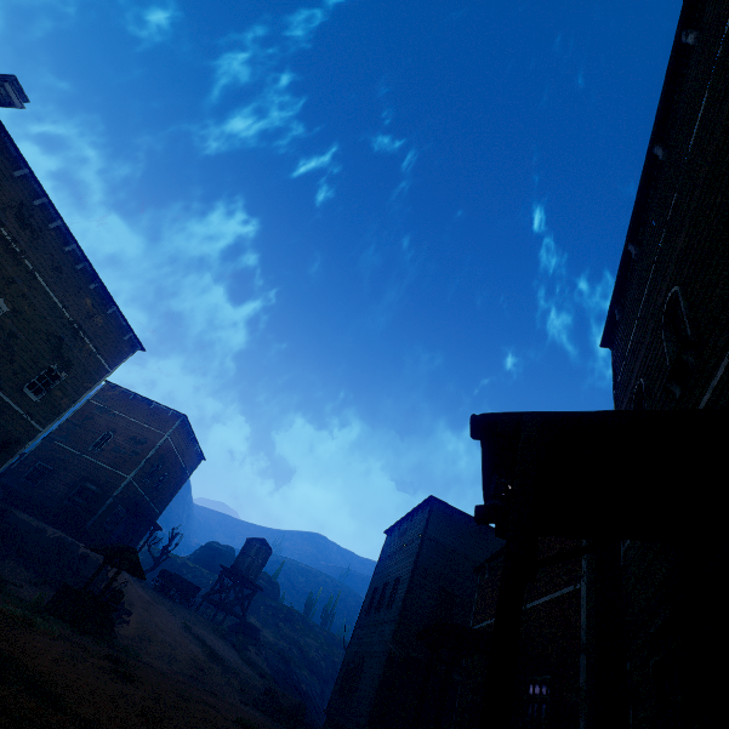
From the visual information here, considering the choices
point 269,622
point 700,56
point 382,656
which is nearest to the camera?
point 700,56

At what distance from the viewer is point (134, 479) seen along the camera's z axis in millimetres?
30267

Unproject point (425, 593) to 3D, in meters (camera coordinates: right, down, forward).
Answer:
(2.96, 10.99, 18.75)

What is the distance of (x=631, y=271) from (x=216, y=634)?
32524 mm

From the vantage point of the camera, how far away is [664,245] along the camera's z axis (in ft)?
22.3

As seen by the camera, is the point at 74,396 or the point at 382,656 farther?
the point at 74,396

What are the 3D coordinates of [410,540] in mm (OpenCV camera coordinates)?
(2644, 9865, 21914)

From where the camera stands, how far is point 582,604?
8.21 m

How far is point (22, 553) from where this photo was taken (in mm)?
20079

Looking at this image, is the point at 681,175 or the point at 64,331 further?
the point at 64,331

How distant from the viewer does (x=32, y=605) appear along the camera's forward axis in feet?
34.2

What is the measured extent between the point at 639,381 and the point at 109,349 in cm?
2291

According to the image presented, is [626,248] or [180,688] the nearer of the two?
[626,248]

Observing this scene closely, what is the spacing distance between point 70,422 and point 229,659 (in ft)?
72.6

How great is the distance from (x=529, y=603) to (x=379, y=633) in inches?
461

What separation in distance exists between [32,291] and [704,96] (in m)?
22.1

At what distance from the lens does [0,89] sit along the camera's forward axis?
45.7ft

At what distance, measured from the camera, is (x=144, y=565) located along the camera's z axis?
1866 inches

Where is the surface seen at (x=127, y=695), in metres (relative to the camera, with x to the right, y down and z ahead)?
(-4.01, 5.63, 6.77)

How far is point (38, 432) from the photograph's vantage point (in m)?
18.3

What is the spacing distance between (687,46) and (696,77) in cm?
120

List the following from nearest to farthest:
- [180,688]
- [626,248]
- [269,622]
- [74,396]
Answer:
[626,248]
[180,688]
[74,396]
[269,622]

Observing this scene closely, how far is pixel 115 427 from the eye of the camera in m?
32.2
